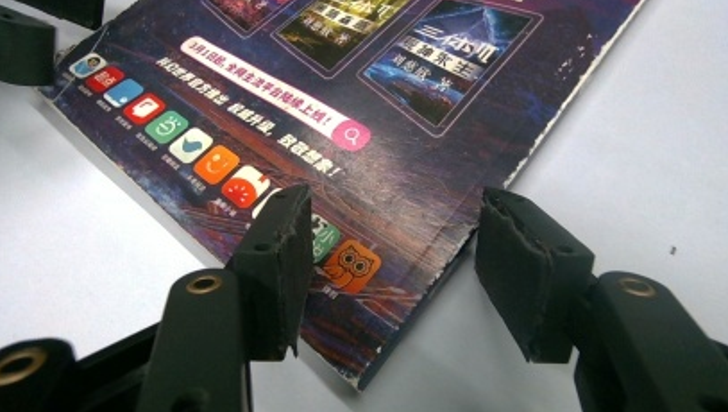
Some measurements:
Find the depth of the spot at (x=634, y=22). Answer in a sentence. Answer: From the viewpoint of this photo, the spot at (x=634, y=22) is 14.5 centimetres away.
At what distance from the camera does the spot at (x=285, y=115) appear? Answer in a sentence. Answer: The estimated depth of the spot at (x=285, y=115) from the camera is 12.1 centimetres.
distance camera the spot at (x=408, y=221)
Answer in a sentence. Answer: Along the camera's viewing axis, the spot at (x=408, y=221) is 9.5 centimetres out.
